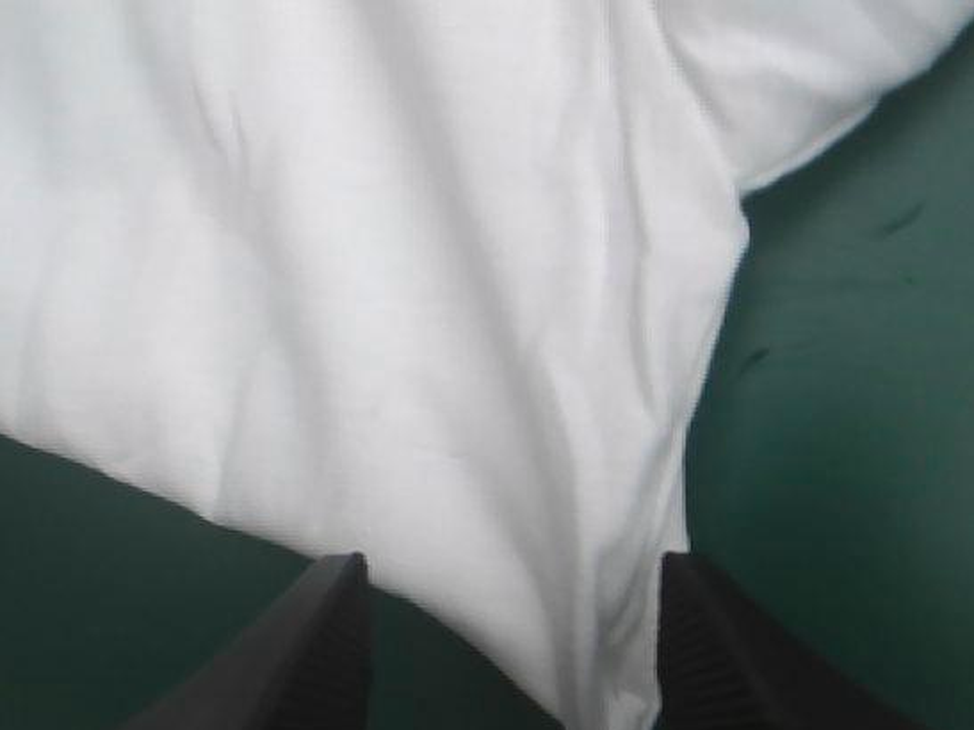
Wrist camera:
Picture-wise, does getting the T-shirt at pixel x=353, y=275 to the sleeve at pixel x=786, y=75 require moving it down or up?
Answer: up
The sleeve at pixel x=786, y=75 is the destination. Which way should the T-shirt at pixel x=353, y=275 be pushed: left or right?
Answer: right
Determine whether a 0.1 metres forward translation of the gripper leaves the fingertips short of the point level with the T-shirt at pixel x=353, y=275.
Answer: no
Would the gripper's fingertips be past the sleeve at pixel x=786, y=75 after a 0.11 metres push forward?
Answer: yes
